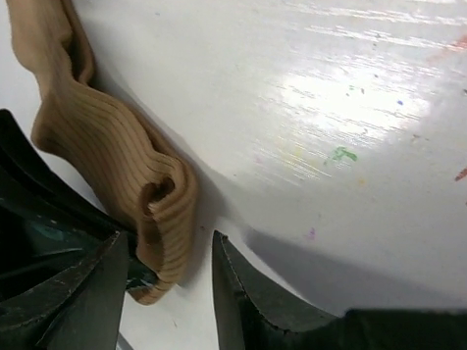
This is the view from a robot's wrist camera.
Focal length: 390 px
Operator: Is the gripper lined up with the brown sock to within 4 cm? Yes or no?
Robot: yes
